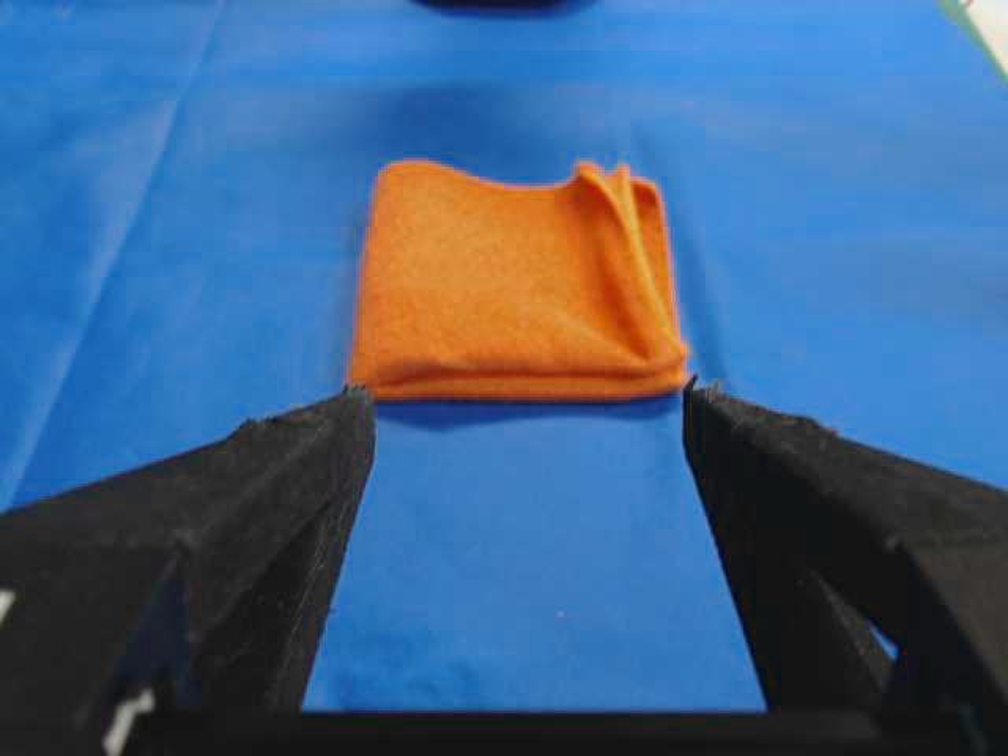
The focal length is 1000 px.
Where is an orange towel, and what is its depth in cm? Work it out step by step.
Location: (518, 284)
Opposite edges: (359, 281), (673, 281)
Apparent size = 673 − 359 = 314 px
Actual size ≈ 14.3 cm
Depth = focal length × actual size / apparent size = 1000 × 14.3 / 314 = 45.5 cm
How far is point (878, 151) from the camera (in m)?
0.556
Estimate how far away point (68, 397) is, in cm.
41.5
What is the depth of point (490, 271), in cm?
44.6
